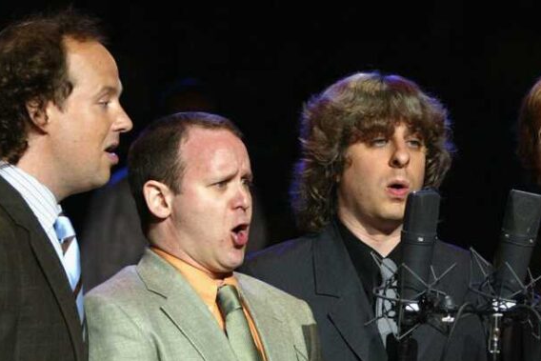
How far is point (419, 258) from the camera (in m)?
5.32
